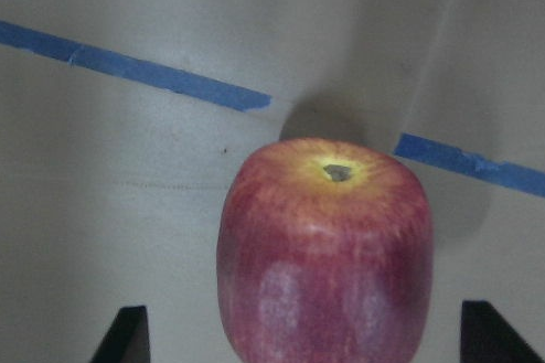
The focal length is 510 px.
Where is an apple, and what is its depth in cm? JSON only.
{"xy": [326, 264], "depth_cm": 14.2}
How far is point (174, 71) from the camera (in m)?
0.202
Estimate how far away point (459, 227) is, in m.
0.202
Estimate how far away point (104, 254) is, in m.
0.249
